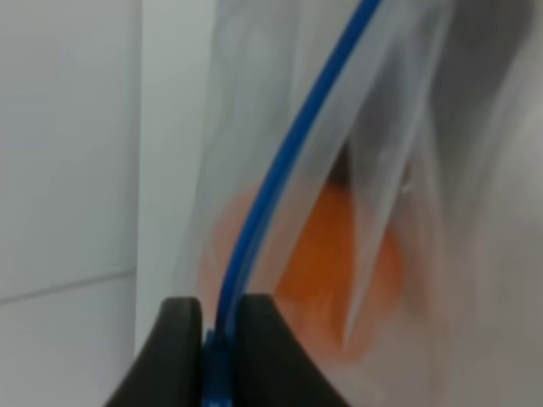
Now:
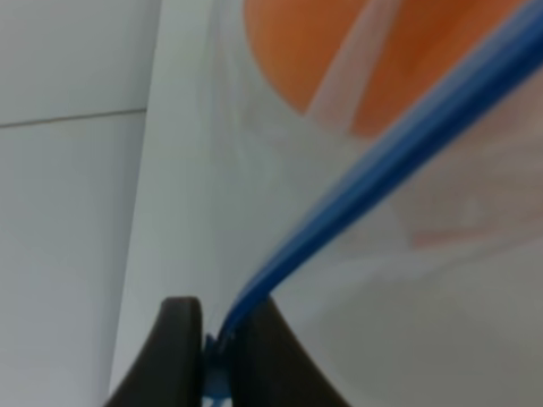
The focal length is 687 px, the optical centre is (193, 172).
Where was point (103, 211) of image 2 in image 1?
[113, 369]
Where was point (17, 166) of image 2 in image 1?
[35, 336]
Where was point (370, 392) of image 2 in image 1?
out of view
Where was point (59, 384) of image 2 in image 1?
out of view
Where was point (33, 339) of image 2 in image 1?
out of view
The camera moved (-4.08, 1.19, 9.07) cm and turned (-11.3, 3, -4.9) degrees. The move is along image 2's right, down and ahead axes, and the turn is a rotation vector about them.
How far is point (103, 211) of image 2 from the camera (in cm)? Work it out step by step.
In image 1: (113, 369)
Lens distortion: small
With the camera's turn undone = (113, 369) rotated by (11.3, -3, 4.9) degrees = (69, 221)
Shift in x = 69 - 103 = -34 px
Pixels from centre = 69 - 193 = -124 px
Depth = (focal length × move right - pixels from centre × move ahead) / shift = (687 × (-4.08) - (-124) × 9.07) / (-34) = (-2802.96 - (-1124.68)) / (-34) = -1678.28 / (-34) = 49.4 cm
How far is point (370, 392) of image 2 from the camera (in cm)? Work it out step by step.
In image 1: out of view, so can't triangulate
Estimated depth ≈ 35.1 cm
